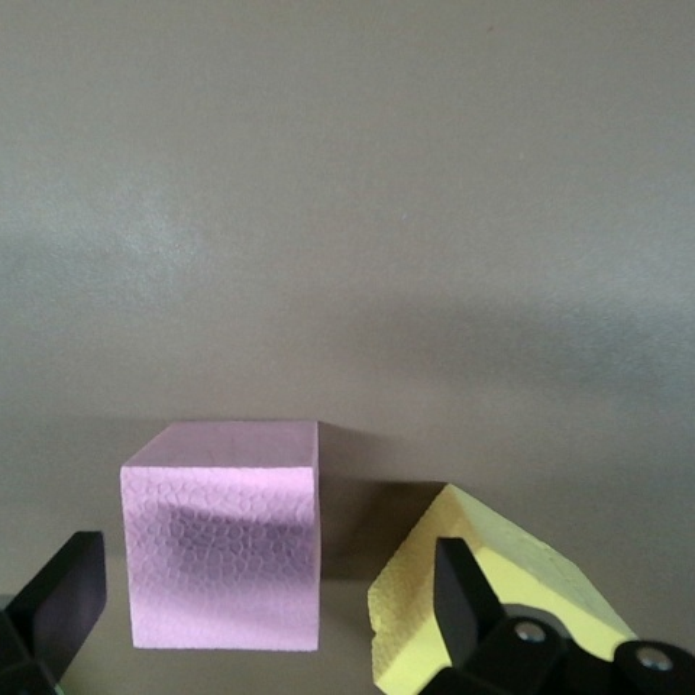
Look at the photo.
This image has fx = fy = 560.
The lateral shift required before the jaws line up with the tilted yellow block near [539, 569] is 9 centimetres right.
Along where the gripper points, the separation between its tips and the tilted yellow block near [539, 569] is 2 centimetres.
